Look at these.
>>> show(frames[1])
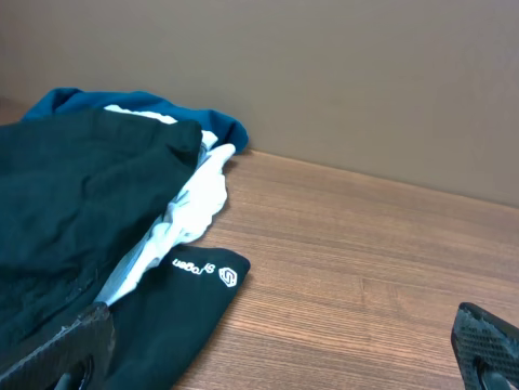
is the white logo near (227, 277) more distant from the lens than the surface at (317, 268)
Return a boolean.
false
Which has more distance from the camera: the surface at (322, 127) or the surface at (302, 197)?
the surface at (322, 127)
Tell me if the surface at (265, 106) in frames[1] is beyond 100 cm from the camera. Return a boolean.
false
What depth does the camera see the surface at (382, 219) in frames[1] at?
approx. 49.1 cm
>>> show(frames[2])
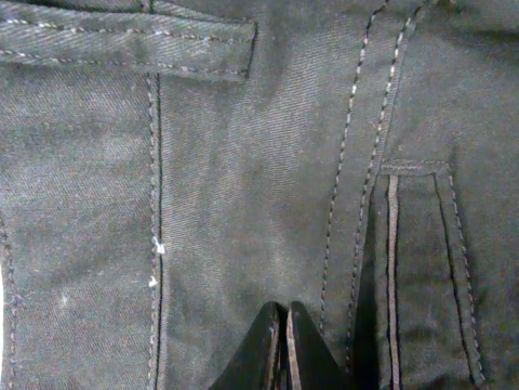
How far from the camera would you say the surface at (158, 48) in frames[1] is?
approx. 56.0 cm
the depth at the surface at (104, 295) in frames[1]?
approx. 27.3 cm
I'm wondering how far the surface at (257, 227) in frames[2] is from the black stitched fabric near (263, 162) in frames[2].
approx. 1.9 cm
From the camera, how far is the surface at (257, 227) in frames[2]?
approx. 10.5 cm
